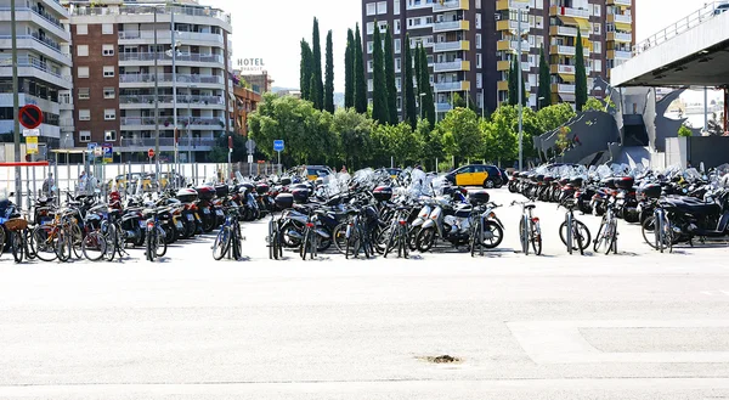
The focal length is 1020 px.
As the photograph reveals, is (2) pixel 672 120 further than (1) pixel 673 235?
Yes

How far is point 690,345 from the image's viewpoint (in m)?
8.88

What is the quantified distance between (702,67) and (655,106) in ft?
36.6

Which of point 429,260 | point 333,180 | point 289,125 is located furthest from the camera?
point 289,125

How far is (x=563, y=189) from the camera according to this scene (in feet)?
116

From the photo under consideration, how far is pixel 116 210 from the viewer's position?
845 inches

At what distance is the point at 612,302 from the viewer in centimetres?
1174

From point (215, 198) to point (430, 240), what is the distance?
9.41 meters

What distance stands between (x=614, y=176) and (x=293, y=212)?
11.7 meters

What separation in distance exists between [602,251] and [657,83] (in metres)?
37.0

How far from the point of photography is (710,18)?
119 ft

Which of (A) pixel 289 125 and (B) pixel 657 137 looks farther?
(A) pixel 289 125

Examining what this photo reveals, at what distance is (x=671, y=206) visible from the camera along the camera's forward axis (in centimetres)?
1981

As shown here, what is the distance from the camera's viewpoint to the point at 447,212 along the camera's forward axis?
20172 millimetres

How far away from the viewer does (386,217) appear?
21922 millimetres

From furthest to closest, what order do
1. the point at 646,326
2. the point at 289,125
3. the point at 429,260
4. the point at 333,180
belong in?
the point at 289,125
the point at 333,180
the point at 429,260
the point at 646,326

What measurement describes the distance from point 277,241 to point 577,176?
18.8 m

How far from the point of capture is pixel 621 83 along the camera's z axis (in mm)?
51594

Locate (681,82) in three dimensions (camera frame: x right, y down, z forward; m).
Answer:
(16.73, -6.23, 53.75)

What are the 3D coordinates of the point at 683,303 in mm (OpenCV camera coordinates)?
(3612, 1169, 11516)

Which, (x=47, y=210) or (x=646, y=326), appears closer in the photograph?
(x=646, y=326)

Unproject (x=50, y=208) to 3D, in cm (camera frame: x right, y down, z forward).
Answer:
(-634, 17, 2053)

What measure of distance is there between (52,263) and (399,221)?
6.32 m
